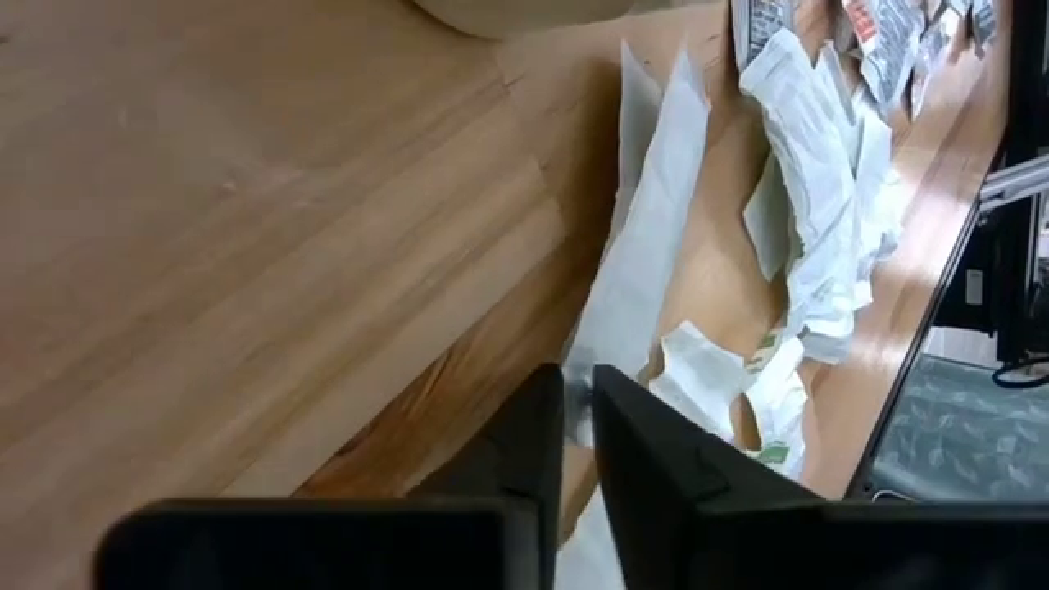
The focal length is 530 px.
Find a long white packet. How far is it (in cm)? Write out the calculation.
Pixel: (613, 336)
Endpoints: (574, 440), (705, 95)
Size in pixels = √((705 - 574)² + (440 - 95)²) = 369 px
Physical size ≈ 8.1 cm
Distance = focal length × physical size / size in pixels = 530 × 8.1 / 369 = 11.6 cm
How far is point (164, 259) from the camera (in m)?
0.063
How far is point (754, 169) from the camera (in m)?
0.159
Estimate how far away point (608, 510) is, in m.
0.087
